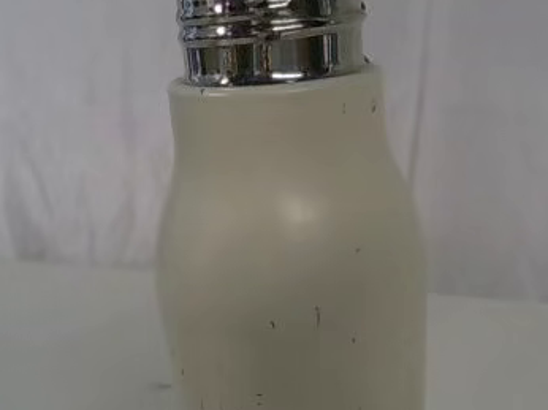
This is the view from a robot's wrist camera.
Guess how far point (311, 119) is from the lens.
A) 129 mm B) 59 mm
A)
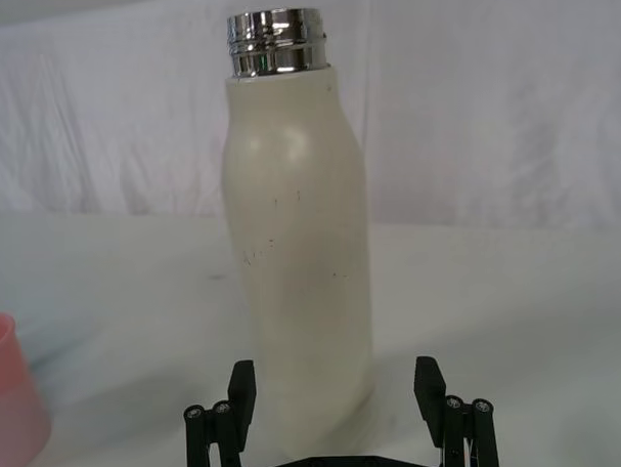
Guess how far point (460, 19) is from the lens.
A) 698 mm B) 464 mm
B)
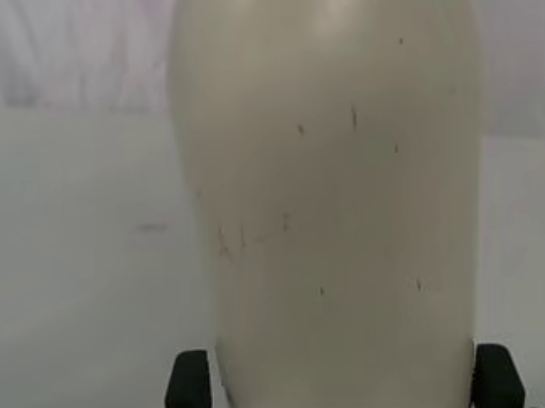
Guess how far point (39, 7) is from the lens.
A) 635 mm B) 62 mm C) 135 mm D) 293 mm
A)
